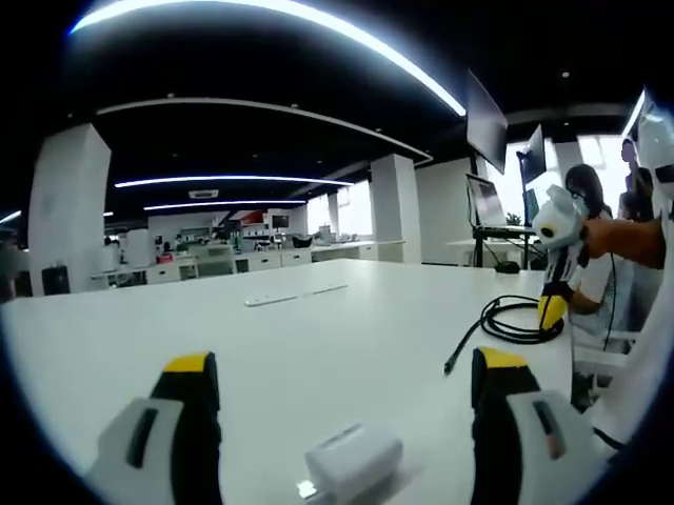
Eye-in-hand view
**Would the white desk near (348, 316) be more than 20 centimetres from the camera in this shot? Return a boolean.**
true

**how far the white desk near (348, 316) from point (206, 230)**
657.8 centimetres

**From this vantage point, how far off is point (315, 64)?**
185.3 centimetres

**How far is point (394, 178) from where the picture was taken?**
443.2 centimetres

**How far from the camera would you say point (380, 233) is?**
491.9 centimetres

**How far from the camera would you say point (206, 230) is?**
562.1 centimetres

